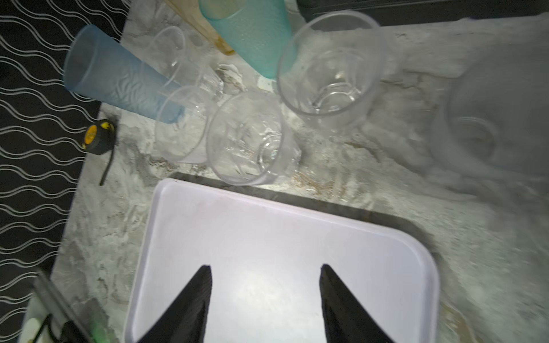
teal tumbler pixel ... 255,32
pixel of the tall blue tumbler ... 119,80
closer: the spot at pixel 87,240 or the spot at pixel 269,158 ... The spot at pixel 269,158
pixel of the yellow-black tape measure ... 98,136
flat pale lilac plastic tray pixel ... 296,226
